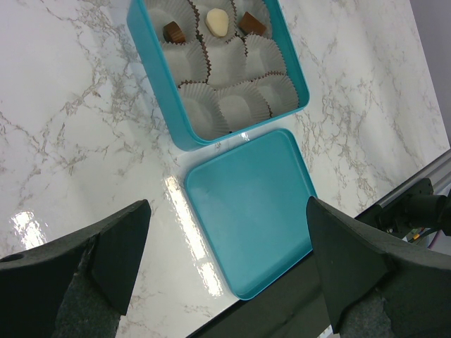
Operator: Which way should I push the marble to get it closer to the white candy near (216, 21): right or left, from the camera's view?
Robot: right
Operator: If the image were spun a whole turn in its own plane, would the white candy near (216, 21) lie to the left or right of the marble?
Robot: right
Operator: Scrolling through this picture from its upper end, which of the marble or the white candy near (216, 21) do you come across first?
Robot: the white candy
